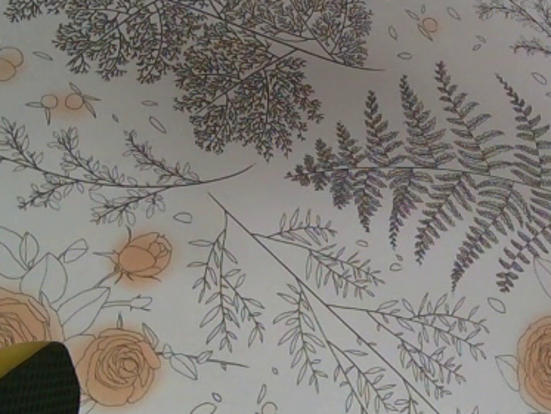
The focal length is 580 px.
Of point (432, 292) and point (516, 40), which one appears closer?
point (432, 292)

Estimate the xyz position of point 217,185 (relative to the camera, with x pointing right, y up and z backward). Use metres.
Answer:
(-0.022, 0.009, -0.234)

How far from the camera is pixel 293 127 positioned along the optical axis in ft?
0.792

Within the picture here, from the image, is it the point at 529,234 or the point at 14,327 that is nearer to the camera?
the point at 14,327

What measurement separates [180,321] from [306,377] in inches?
2.03

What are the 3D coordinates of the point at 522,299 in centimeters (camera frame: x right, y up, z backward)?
(10.5, -3.9, -23.8)

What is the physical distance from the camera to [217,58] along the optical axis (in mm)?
244

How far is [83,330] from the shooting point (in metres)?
0.219

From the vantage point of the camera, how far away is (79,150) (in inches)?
9.08

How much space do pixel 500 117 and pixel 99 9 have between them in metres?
0.181

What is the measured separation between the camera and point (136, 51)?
240mm

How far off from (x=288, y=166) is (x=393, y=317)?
74 mm

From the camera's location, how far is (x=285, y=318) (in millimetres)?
227

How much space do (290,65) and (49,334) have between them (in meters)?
0.139

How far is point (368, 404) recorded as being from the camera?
0.224 metres

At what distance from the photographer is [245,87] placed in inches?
9.55

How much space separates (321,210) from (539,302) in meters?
0.102

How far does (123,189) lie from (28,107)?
4.9cm

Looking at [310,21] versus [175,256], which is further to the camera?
[310,21]

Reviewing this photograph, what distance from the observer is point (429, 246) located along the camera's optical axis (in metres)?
0.238

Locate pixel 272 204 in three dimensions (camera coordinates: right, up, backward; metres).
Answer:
(-0.001, 0.001, -0.234)
